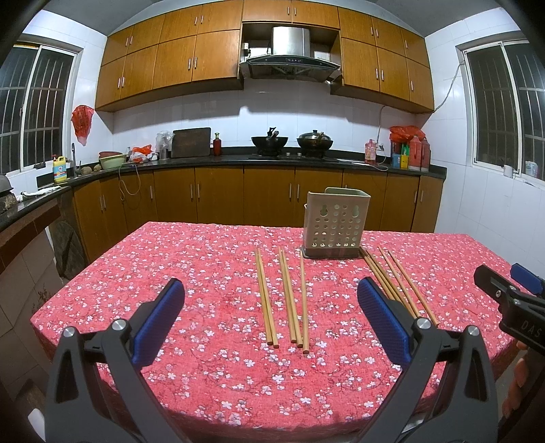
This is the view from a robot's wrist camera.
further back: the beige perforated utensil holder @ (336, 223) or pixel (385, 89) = pixel (385, 89)
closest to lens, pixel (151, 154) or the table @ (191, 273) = table @ (191, 273)
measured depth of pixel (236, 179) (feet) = 5.0
